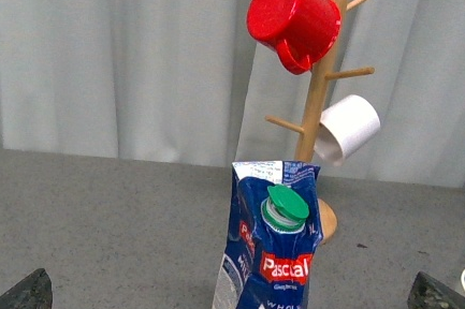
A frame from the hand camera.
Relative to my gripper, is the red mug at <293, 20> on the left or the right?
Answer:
right
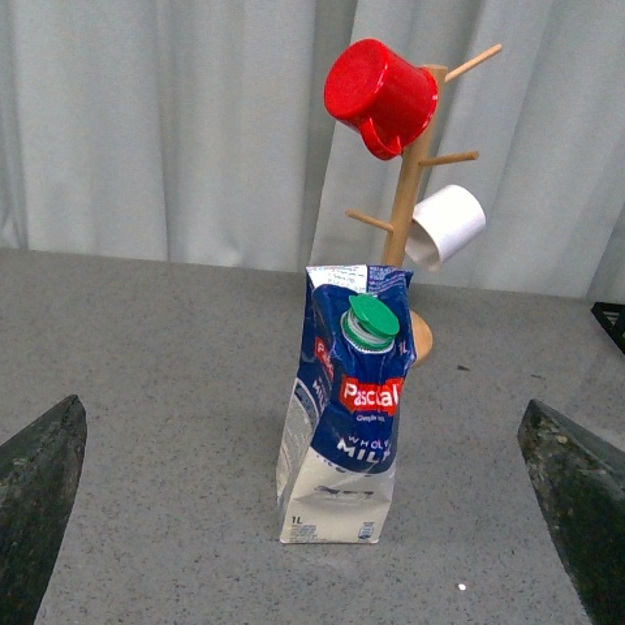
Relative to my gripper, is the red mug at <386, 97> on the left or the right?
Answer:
right
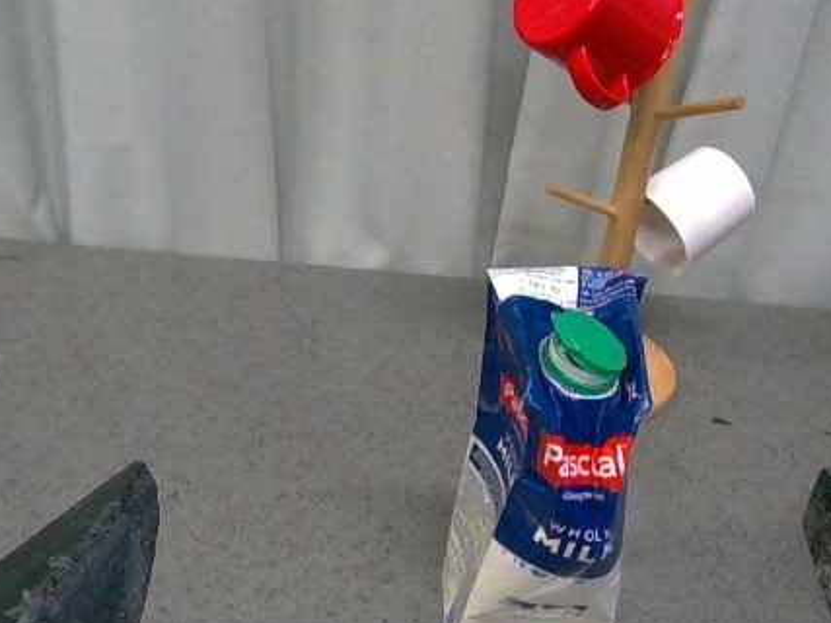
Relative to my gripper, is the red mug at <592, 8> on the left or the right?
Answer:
right
